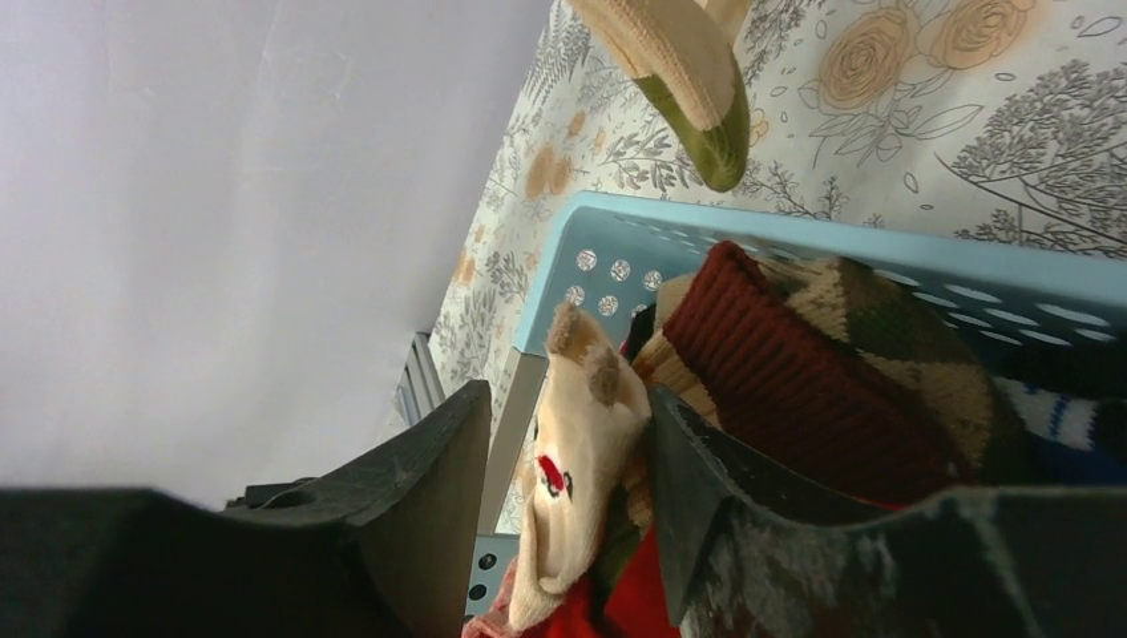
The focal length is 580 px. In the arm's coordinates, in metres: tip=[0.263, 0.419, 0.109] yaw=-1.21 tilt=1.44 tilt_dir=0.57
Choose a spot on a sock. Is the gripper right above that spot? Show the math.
Sock: at (663, 39)
Spot straight below the gripper: (820, 446)
Gap right in the image ≈ 0.061 m (measured in the arm's xy plane; from this camera angle, the point appears left of the landing spot)
Gap up in the image ≈ 0.062 m
Image right, in the arm's axes = (cos(yaw), sin(yaw)) = (cos(-1.21), sin(-1.21)) = (0.353, -0.936)
Image up, in the arm's axes = (-sin(yaw), cos(yaw)) = (0.936, 0.353)
Move = gap right × image right + gap up × image up = 0.061 × (0.353, -0.936) + 0.062 × (0.936, 0.353) = (0.080, -0.035) m
Goal = tip + move = (0.263, 0.419) + (0.080, -0.035) = (0.343, 0.384) m
Distance to move = √(0.080² + (-0.035)²) = 0.087 m
Lined up (within 0.02 m)? 0.087 ≥ 0.02, so no
